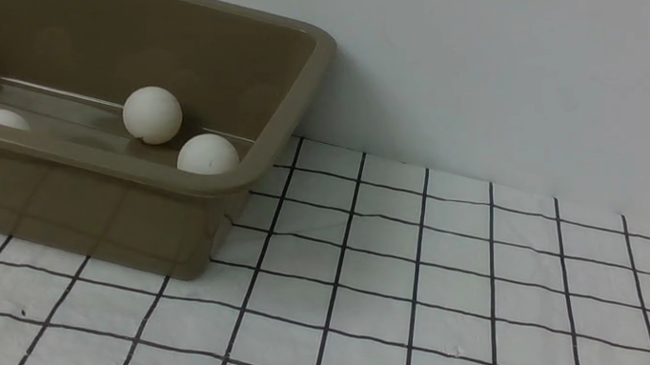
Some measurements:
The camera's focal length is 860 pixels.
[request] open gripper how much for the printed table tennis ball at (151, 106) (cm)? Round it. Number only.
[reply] 4
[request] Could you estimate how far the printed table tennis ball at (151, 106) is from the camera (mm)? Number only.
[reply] 594
